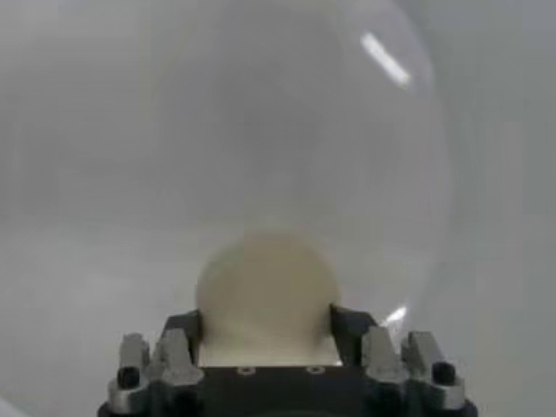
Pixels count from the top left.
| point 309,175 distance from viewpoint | 30.1 cm |
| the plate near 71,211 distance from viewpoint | 25.6 cm |
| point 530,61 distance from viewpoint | 36.3 cm |
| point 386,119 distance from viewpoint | 31.3 cm |
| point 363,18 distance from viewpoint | 29.5 cm |
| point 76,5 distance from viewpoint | 24.7 cm |
